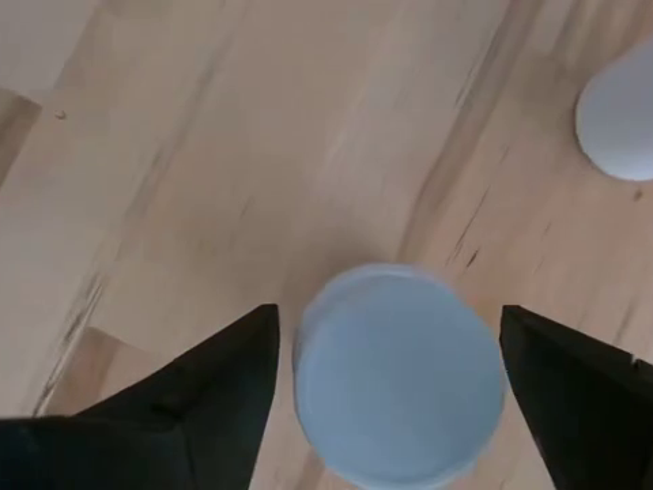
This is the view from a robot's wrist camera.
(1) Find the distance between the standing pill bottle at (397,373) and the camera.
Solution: approximately 89 mm
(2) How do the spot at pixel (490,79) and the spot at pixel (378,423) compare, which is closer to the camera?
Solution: the spot at pixel (378,423)
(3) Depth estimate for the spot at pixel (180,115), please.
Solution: approximately 155 mm
